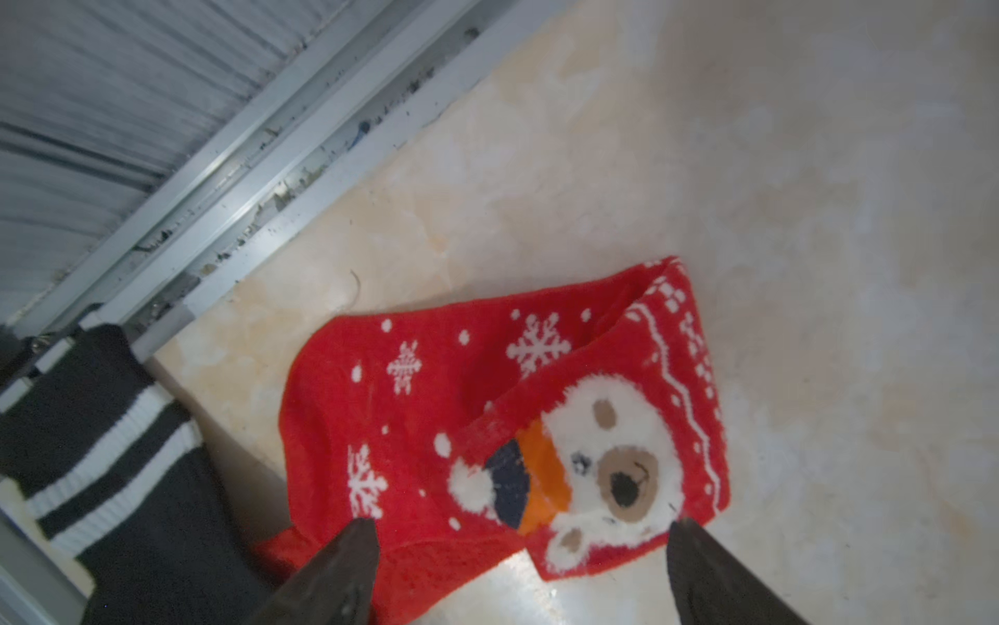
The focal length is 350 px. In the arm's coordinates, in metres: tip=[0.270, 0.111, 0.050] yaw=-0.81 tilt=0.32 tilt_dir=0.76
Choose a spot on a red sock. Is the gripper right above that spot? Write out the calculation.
Red sock: pixel (486, 432)
Where the gripper would land: (511, 513)
Offset right in the image ≈ -0.008 m
Offset up in the image ≈ 0.021 m
Image right, in the arm's axes = (cos(yaw), sin(yaw)) = (cos(-0.81), sin(-0.81)) = (0.689, -0.724)
Image up, in the arm's axes = (-sin(yaw), cos(yaw)) = (0.724, 0.689)
Move = offset right × image right + offset up × image up = -0.008 × (0.689, -0.724) + 0.021 × (0.724, 0.689) = (0.010, 0.020) m
Goal = tip + move = (0.270, 0.111) + (0.010, 0.020) = (0.280, 0.131) m
Distance to move = √(0.010² + 0.020²) = 0.022 m
Lined up (within 0.02 m)? 0.022 ≥ 0.02, so no
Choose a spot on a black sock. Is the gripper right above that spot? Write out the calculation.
Black sock: pixel (108, 459)
Where the gripper would land: (511, 513)
Offset right in the image ≈ -0.157 m
Offset up in the image ≈ -0.001 m
Image right, in the arm's axes = (cos(yaw), sin(yaw)) = (cos(-0.81), sin(-0.81)) = (0.689, -0.724)
Image up, in the arm's axes = (-sin(yaw), cos(yaw)) = (0.724, 0.689)
Move = offset right × image right + offset up × image up = -0.157 × (0.689, -0.724) + (-0.001) × (0.724, 0.689) = (-0.109, 0.113) m
Goal = tip + move = (0.270, 0.111) + (-0.109, 0.113) = (0.161, 0.224) m
Distance to move = √((-0.109)² + 0.113²) = 0.157 m
Lined up (within 0.02 m)? 0.157 ≥ 0.02, so no
